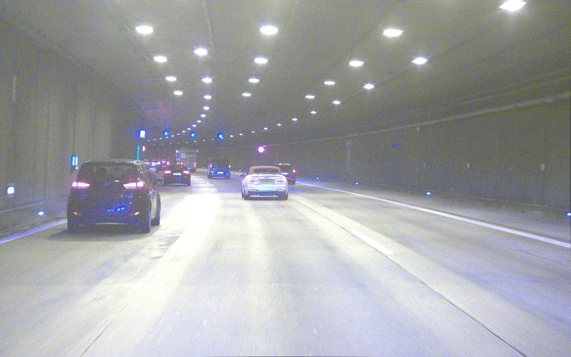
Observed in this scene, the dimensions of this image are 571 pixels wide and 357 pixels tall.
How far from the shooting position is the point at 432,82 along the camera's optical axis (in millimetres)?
41607

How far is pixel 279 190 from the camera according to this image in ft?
132

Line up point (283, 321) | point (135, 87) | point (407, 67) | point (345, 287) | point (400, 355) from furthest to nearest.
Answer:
point (135, 87)
point (407, 67)
point (345, 287)
point (283, 321)
point (400, 355)

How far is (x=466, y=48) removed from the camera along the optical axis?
2937 centimetres

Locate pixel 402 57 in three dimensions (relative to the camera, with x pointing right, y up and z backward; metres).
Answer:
(3.82, 3.74, -32.64)

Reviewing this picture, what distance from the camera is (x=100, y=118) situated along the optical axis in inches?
1688

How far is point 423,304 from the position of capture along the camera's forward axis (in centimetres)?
1107

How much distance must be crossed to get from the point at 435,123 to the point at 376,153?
1953 cm

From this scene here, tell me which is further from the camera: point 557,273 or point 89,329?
point 557,273

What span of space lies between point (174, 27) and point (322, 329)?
19663 mm

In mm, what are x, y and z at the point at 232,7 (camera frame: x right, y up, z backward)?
(-1184, 3878, -23742)

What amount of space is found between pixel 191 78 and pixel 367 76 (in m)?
8.82

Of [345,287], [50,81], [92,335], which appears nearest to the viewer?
[92,335]

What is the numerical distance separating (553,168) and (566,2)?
1320 centimetres

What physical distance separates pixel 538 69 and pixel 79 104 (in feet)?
53.3

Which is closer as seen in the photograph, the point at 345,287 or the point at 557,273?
the point at 345,287

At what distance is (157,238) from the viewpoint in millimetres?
20344

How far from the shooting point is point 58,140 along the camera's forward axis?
32.7 metres

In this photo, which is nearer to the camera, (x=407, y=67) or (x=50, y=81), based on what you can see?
(x=50, y=81)

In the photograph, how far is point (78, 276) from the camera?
13.7 metres

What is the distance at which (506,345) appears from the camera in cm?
864

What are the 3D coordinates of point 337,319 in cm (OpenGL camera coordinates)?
(54, -142, -1007)

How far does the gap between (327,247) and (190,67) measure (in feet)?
73.4
